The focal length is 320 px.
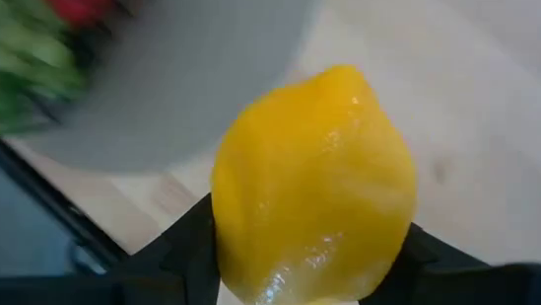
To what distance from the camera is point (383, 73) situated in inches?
9.50

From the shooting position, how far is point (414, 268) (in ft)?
0.208

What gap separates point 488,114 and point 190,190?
0.776ft

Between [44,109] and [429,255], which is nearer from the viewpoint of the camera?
[429,255]

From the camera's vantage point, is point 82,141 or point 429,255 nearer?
point 429,255

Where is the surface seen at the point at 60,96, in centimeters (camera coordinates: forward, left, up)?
(27.4, 18.9, 5.1)

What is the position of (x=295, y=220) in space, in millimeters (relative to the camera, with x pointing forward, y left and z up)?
(66, -5, -14)

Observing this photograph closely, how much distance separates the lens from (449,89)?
0.236m

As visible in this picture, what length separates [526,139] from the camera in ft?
0.761

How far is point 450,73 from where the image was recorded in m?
0.234

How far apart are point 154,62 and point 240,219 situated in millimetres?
236

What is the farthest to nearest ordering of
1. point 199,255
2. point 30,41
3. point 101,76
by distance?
point 101,76, point 30,41, point 199,255

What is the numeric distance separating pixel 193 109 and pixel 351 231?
0.223 metres

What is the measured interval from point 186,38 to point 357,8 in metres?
0.135

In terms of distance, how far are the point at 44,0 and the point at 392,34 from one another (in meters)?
0.241

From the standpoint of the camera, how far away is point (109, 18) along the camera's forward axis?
10.53 inches

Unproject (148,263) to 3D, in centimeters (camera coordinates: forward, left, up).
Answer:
(5.8, 2.3, -2.1)

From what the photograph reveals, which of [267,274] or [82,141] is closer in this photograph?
[267,274]

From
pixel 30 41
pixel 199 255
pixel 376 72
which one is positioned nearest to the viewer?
pixel 199 255

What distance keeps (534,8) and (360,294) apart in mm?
248

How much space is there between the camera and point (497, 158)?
9.30 inches

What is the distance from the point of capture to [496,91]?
231mm

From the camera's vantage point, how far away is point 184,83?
0.265 m
